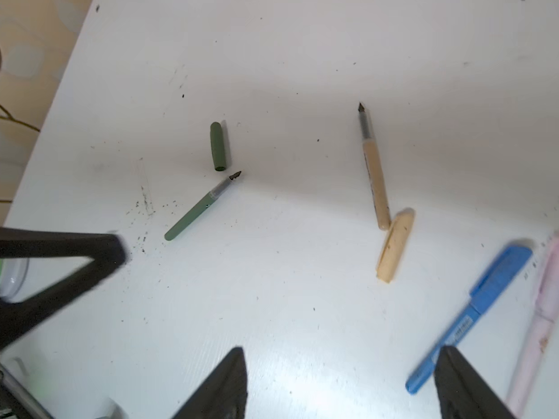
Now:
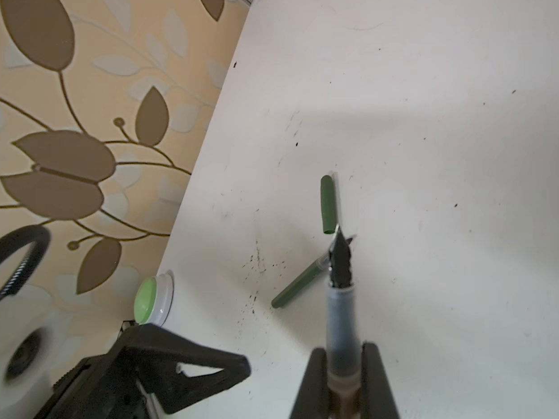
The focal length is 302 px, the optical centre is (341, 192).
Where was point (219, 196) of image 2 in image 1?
[89, 149]
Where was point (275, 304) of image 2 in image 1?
[168, 237]
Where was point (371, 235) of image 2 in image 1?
[255, 167]
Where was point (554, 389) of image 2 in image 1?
[366, 239]
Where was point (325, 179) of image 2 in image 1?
[214, 125]
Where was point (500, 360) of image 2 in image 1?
[339, 232]
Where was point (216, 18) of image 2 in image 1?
out of view
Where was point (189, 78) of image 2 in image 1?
[31, 14]
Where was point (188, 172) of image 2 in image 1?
[34, 128]
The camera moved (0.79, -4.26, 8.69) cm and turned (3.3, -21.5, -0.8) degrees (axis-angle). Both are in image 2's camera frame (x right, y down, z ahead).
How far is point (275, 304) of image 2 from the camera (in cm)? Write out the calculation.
Match in image 1: (168, 237)
Lens distortion: small, but non-square pixels can throw off triangulation
Depth ≈ 32.2 cm
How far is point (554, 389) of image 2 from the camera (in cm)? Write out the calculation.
Match in image 1: (366, 239)
Lens distortion: small, but non-square pixels can throw off triangulation
Depth ≈ 16.3 cm
